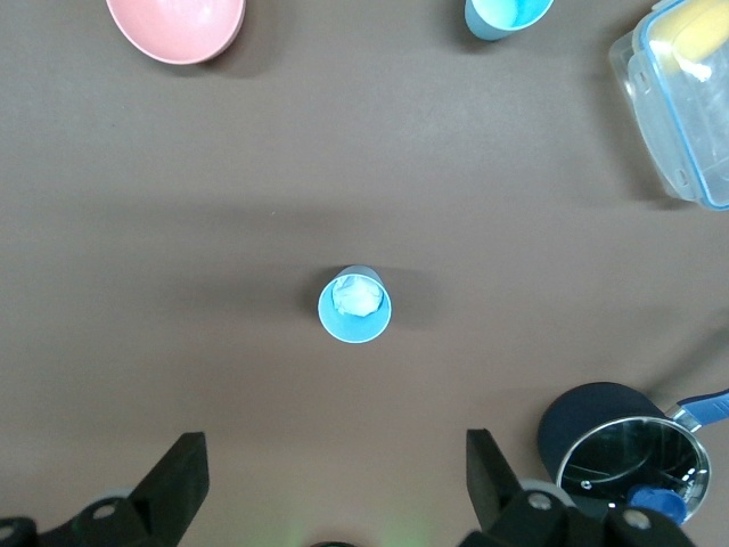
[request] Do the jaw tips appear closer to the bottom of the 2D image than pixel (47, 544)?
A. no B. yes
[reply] A. no
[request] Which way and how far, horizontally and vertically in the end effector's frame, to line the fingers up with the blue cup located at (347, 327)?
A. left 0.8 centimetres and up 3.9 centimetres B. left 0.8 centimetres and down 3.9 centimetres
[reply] B. left 0.8 centimetres and down 3.9 centimetres
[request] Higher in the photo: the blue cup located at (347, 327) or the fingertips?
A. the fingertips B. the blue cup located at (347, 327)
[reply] B. the blue cup located at (347, 327)
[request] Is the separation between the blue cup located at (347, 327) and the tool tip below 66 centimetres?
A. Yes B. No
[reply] A. Yes
